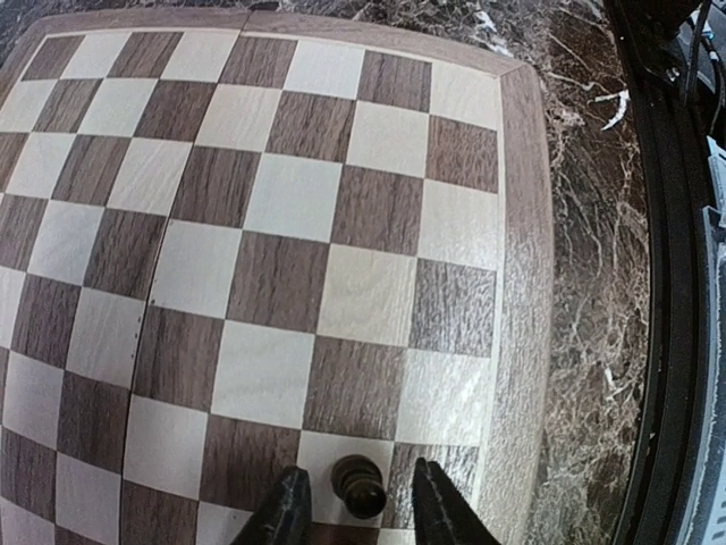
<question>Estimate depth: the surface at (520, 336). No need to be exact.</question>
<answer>13 cm.</answer>
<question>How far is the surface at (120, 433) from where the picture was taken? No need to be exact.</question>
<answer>11 cm.</answer>
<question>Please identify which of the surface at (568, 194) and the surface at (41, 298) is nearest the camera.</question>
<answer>The surface at (41, 298).</answer>
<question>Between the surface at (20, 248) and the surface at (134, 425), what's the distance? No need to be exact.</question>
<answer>9 cm.</answer>
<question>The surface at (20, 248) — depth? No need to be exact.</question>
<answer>12 cm.</answer>
